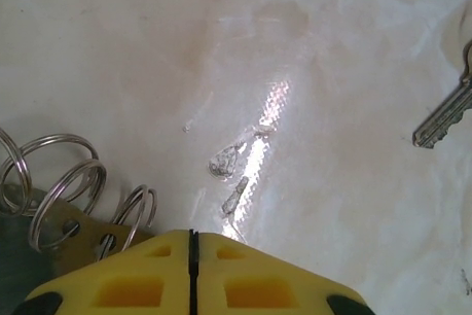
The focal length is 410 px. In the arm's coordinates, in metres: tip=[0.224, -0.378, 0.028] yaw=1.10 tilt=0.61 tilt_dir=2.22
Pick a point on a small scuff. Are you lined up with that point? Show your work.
Small scuff: at (231, 204)
Spot straight below the gripper: (181, 240)
Error right in the picture: about 0.015 m
Error up in the picture: about 0.009 m
Picture right, in the arm's axes = (cos(yaw), sin(yaw)) = (cos(1.10), sin(1.10)) = (0.454, 0.891)
Picture up, in the arm's axes = (-sin(yaw), cos(yaw)) = (-0.891, 0.454)
Move = error right * picture right + error up * picture up = 0.015 * (0.454, 0.891) + 0.009 * (-0.891, 0.454) = (-0.001, 0.017) m
Goal = tip + move = (0.224, -0.378) + (-0.001, 0.017) = (0.223, -0.361) m
Length of the move = sqrt((-0.001)^2 + 0.017^2) = 0.017 m
Lined up (within 0.02 m)? 0.017 < 0.02, so yes
